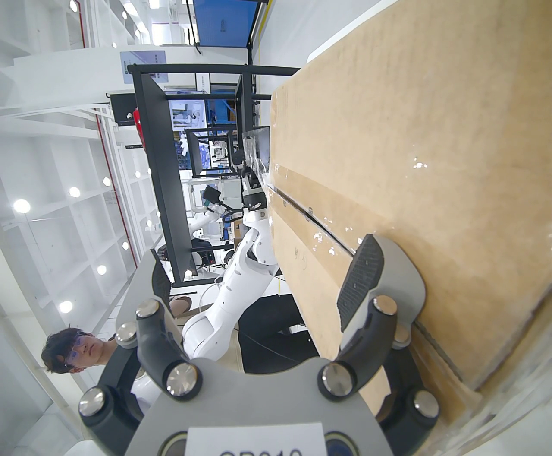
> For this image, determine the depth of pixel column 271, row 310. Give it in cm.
about 102.7cm
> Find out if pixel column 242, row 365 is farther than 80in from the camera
no
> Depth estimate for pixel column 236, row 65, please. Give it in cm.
about 63.2cm
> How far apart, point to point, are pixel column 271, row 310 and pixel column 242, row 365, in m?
about 0.259m
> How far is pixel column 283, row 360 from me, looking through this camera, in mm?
about 910mm
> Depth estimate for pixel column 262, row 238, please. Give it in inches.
about 18.8in
